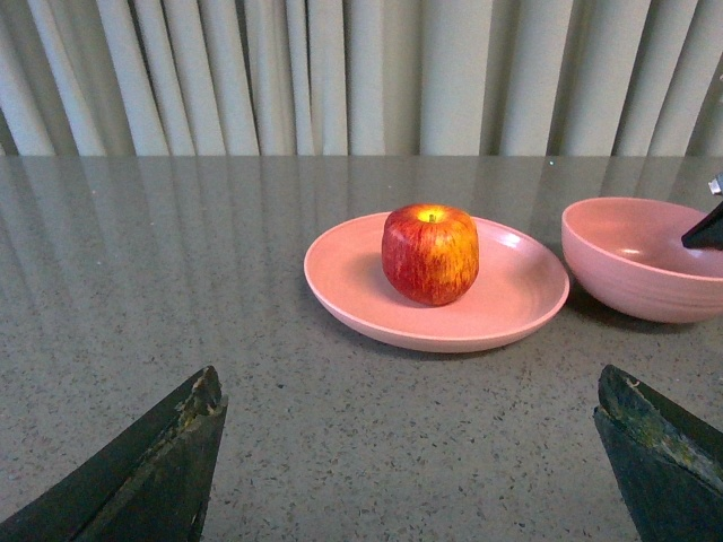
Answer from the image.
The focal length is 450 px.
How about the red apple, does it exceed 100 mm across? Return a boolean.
false
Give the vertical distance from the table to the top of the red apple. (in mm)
72 mm
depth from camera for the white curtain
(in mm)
669 mm
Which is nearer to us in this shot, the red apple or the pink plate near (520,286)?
the red apple
